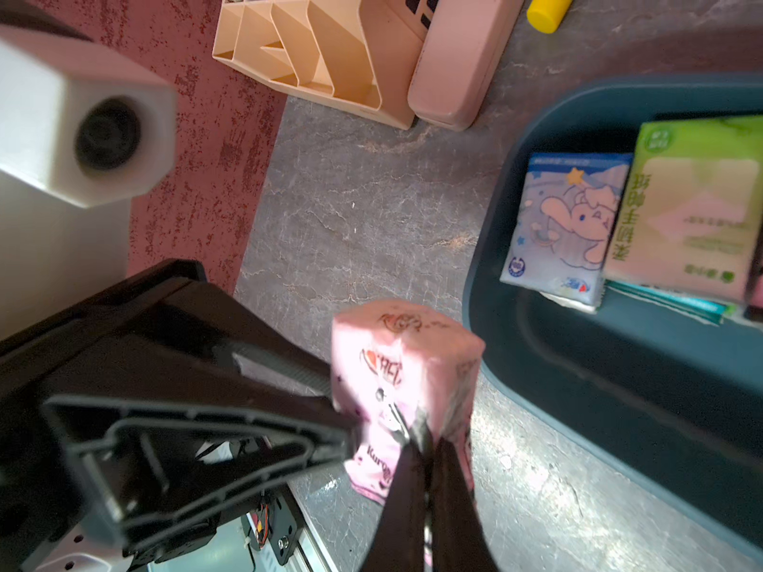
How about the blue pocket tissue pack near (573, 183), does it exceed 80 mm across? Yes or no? no
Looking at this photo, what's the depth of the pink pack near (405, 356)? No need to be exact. 89 mm
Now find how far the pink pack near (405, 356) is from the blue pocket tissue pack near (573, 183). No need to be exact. 136 mm
